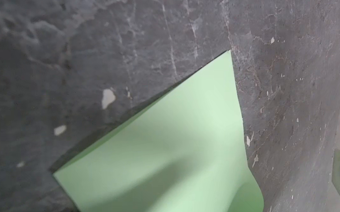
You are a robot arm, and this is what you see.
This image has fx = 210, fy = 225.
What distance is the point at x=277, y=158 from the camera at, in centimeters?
Maybe 19.9 centimeters.
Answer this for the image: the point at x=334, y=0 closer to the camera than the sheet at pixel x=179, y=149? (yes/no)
No
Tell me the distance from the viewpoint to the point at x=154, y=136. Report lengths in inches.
The depth is 3.5 inches.
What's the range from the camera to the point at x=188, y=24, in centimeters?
9.6 centimeters, roughly.
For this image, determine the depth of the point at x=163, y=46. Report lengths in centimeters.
Looks like 8.8 centimeters.
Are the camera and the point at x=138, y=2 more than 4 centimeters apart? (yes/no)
Yes
